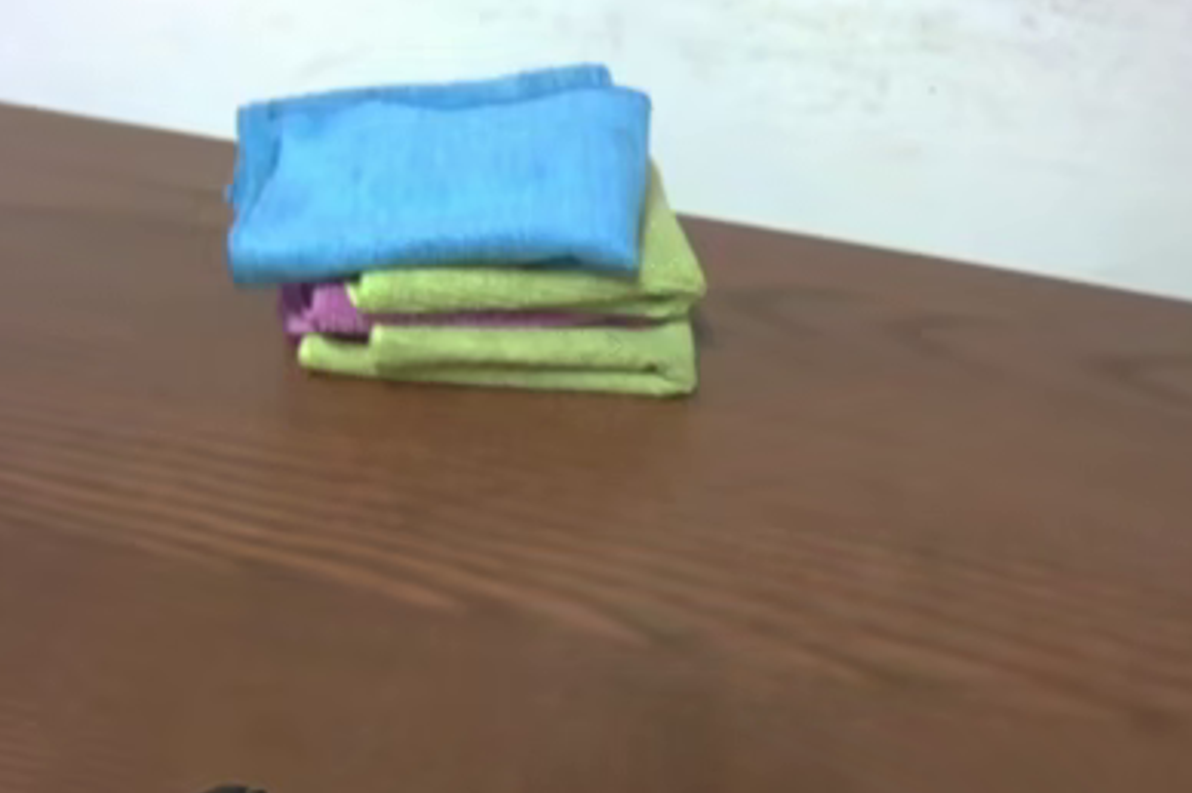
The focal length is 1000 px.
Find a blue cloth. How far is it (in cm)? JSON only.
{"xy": [474, 170], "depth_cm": 41.0}
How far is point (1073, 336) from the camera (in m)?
0.55
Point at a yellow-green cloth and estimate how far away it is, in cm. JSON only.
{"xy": [572, 358], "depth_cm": 42.7}
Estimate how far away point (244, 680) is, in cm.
29.7
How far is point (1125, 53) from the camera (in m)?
0.56
